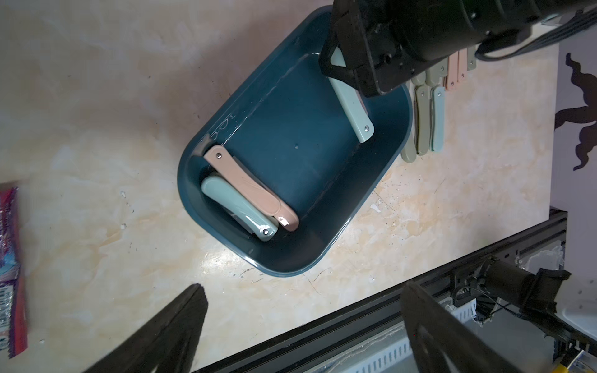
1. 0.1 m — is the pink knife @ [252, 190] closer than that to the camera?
No
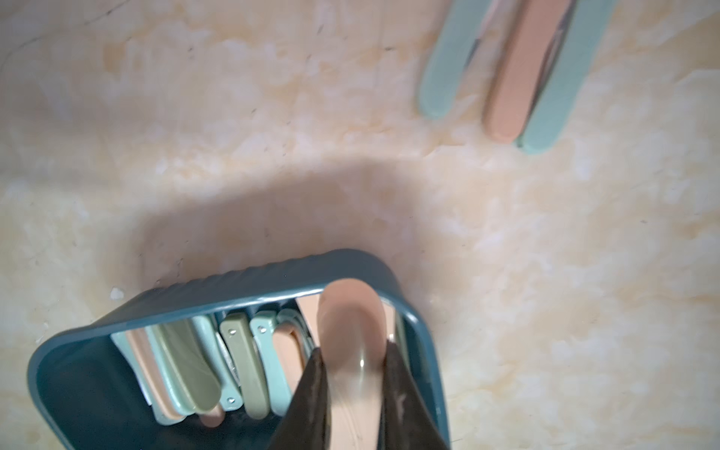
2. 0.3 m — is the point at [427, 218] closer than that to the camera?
Yes
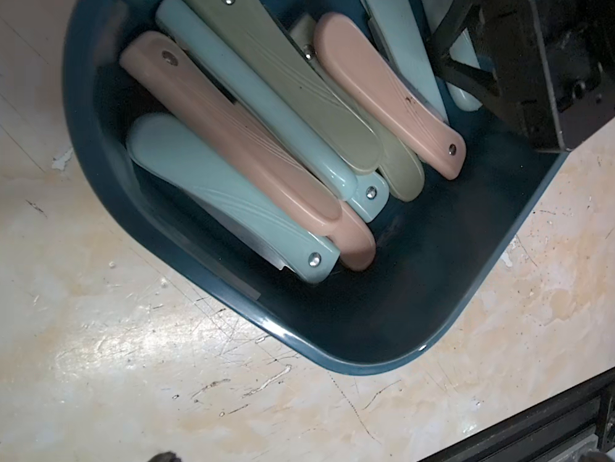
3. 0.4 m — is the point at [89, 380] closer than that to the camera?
Yes
